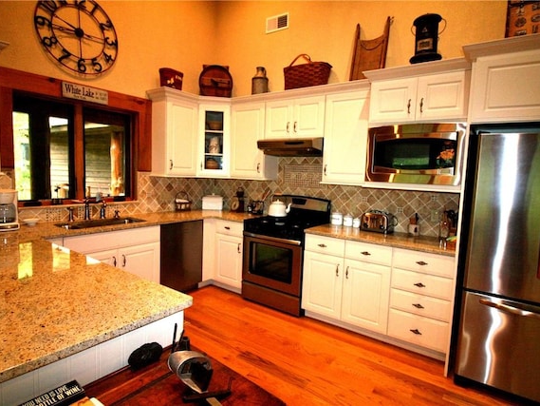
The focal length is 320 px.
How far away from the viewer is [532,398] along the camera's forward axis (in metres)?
2.03

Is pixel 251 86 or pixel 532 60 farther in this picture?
pixel 251 86

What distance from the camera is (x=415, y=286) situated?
101 inches

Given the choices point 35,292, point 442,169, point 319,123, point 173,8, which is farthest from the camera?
point 173,8

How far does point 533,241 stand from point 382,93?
1.56 metres

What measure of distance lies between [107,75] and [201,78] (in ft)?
3.52

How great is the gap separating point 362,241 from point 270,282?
3.61ft

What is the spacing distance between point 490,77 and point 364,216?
151 cm

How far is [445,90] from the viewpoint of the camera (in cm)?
251

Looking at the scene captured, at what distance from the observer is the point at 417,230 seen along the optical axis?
2999 millimetres

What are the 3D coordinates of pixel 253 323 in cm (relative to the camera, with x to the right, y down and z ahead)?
(-15, 114, 304)

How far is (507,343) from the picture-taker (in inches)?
82.2

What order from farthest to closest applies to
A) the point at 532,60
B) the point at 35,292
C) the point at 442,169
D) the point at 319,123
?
the point at 319,123 → the point at 442,169 → the point at 532,60 → the point at 35,292

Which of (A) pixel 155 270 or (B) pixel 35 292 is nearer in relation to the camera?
(B) pixel 35 292

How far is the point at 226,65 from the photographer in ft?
14.6

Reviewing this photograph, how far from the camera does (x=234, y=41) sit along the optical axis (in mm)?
4356

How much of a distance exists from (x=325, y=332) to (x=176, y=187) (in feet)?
8.29

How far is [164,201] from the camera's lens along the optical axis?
4.04 m

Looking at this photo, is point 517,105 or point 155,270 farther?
point 155,270

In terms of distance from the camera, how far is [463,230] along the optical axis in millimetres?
2260

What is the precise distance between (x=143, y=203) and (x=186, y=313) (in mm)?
1431

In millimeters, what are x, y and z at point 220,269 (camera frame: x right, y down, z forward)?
(-588, 790, 3810)

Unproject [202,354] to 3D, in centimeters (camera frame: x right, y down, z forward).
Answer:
(-22, 49, 103)
